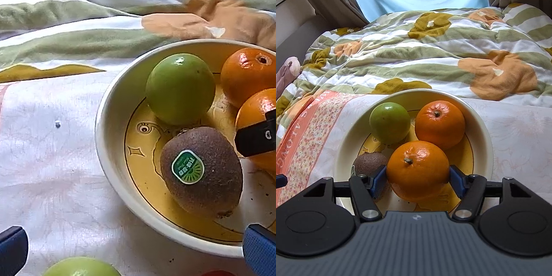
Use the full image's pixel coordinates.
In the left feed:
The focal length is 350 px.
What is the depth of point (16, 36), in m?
0.68
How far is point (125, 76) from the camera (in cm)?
27.8
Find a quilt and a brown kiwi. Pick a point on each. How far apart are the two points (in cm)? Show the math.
Quilt: at (1, 4), depth: about 71.7 cm
Brown kiwi: at (201, 170), depth: about 20.9 cm
Gap across the image: about 49.7 cm
Depth gap = 71.7 - 20.9 = 50.8 cm
Distance = sqrt(gap across the image^2 + depth gap^2) = sqrt(49.7^2 + 50.8^2) = 71.1 cm
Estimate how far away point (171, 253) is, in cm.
22.5
